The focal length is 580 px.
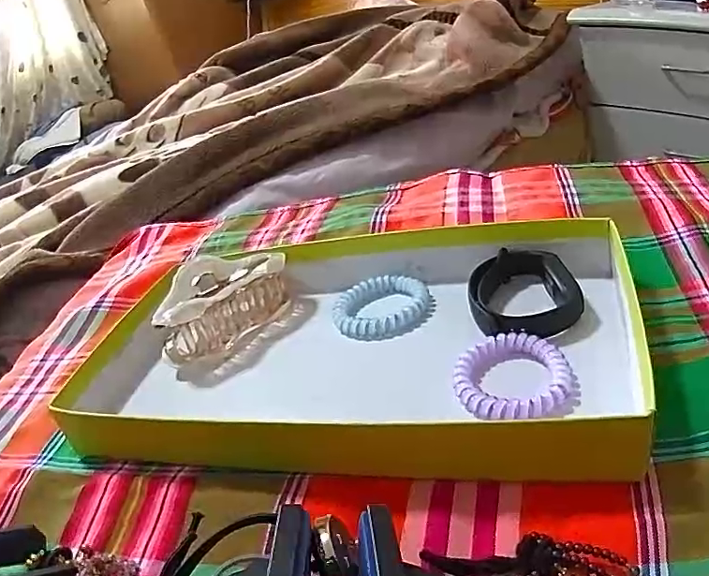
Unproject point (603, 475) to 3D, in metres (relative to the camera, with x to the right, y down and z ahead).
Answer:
(0.090, 0.063, 0.184)

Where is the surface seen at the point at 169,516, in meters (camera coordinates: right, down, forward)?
(-0.079, 0.096, 0.223)

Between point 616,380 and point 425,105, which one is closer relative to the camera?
point 616,380

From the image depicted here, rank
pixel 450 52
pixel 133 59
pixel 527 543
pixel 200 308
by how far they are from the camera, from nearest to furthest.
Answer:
pixel 527 543, pixel 200 308, pixel 450 52, pixel 133 59

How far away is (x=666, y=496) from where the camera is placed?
17.3 centimetres

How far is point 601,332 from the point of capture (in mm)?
256

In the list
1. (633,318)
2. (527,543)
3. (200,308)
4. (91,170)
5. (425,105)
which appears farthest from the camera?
(91,170)

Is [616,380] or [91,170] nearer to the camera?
[616,380]

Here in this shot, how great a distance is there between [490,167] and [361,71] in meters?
0.432

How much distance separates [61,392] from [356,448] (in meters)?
0.169

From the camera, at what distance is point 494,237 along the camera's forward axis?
0.310 metres

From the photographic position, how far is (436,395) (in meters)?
0.248

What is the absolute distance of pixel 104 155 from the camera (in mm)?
1168

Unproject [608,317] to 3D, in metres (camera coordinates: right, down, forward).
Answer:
(0.125, 0.011, 0.264)

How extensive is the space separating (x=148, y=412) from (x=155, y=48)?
2.060m

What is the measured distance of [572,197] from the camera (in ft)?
1.229

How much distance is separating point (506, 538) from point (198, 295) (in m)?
0.225

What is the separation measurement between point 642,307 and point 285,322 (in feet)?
0.649

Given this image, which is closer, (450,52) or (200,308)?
(200,308)

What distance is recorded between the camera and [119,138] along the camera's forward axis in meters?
1.188

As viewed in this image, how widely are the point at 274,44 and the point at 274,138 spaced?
88.0 centimetres

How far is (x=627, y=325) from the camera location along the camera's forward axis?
0.784 ft

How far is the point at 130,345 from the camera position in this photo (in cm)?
33.0
